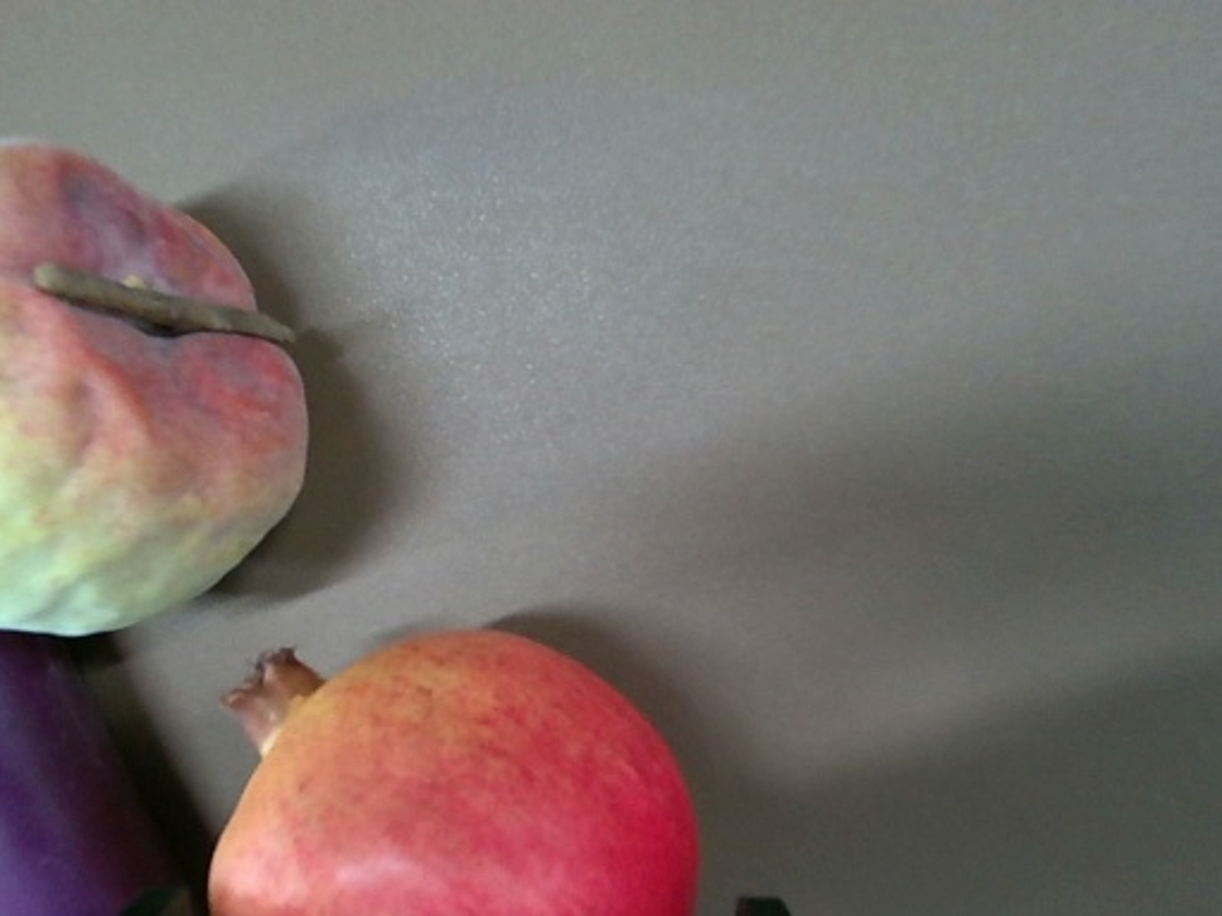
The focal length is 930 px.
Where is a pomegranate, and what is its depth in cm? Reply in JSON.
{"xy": [455, 878], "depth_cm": 12.0}
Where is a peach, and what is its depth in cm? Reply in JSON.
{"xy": [51, 465], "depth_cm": 12.5}
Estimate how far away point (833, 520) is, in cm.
16.5
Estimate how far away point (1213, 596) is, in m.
0.154
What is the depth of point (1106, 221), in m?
0.148
